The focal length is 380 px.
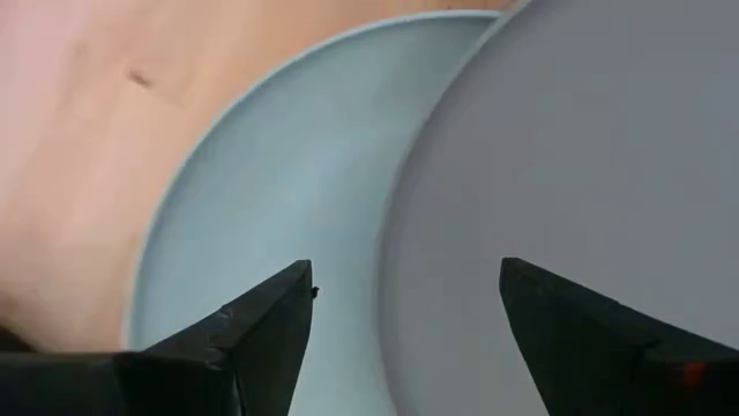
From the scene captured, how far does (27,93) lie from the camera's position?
0.706ft

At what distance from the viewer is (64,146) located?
0.213 m

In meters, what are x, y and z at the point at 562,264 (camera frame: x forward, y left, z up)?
(0.163, -0.083, -0.023)

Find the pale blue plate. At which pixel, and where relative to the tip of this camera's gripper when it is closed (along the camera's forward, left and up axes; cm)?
(266,197), offset (7.7, 6.3, 2.6)

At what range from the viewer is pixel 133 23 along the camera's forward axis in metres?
0.203

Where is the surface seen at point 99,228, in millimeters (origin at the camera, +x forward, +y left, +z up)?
(211, 155, -9)

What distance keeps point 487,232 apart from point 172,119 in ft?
0.568

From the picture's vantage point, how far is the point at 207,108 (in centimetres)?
19.7

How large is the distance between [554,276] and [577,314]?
1.9cm

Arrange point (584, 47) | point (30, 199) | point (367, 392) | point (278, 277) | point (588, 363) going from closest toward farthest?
point (588, 363)
point (278, 277)
point (584, 47)
point (367, 392)
point (30, 199)

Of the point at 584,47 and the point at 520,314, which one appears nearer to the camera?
the point at 520,314

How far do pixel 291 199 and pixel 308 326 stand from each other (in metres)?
0.097

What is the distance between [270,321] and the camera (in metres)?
0.074

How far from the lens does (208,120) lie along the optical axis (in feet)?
0.648

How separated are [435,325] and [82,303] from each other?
0.202 metres

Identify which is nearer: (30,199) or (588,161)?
(588,161)

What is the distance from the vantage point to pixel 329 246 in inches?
7.29

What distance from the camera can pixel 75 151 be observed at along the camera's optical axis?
0.212m
